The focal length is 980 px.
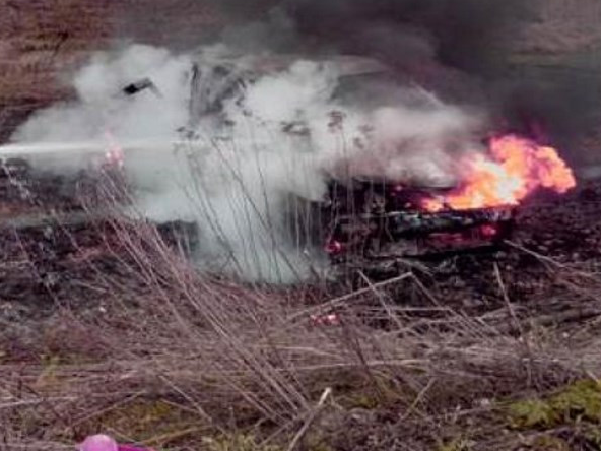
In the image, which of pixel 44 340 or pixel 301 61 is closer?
pixel 44 340

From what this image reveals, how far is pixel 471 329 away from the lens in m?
4.92

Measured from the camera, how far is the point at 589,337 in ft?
17.2

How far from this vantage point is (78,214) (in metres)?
7.54

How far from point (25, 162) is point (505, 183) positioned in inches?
163

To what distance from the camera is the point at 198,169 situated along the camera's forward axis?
674 cm

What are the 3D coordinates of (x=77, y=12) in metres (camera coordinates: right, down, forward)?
(-3.16, -3.03, 13.67)

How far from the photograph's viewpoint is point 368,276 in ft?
21.2

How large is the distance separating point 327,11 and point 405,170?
413 centimetres

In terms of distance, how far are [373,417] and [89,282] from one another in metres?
2.83

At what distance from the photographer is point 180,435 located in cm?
406

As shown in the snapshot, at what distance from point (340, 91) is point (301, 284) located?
2.41m

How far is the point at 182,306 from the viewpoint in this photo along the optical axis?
4.60 meters

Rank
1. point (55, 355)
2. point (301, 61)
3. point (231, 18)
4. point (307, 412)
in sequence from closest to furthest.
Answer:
point (307, 412), point (55, 355), point (301, 61), point (231, 18)

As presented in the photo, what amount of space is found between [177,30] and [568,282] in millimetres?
7724

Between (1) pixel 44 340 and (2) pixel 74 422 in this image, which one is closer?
(2) pixel 74 422

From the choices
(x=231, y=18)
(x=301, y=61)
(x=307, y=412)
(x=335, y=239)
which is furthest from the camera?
(x=231, y=18)

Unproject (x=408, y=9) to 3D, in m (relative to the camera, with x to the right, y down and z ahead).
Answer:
(1.13, -2.28, 10.51)

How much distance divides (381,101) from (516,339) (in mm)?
2983

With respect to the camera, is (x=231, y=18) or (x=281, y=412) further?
(x=231, y=18)

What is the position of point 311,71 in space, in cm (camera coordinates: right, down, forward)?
(8, -119, 762)

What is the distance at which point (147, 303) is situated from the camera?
4.89 m

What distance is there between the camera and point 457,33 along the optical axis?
10533 millimetres
